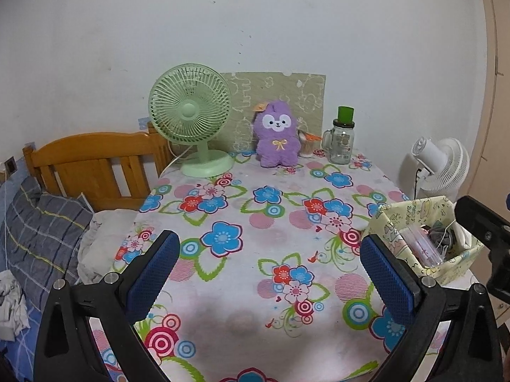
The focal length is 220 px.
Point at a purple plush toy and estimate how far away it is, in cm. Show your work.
Position in the image: (276, 137)
Opposite edges: (257, 137), (297, 131)
Size in pixels = sqrt((297 - 257)^2 + (137 - 131)^2) = 40 px
Real size ≈ 12.9 cm
Distance = focal length * real size / size in pixels = 220 * 12.9 / 40 = 71.0 cm
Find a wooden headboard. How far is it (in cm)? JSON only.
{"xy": [90, 167], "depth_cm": 69.5}
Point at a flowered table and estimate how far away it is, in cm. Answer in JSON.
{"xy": [252, 241], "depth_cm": 39.9}
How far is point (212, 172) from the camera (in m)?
0.626
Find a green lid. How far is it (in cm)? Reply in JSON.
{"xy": [345, 114], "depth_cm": 63.4}
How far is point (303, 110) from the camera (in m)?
0.751
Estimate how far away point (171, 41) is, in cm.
57.9
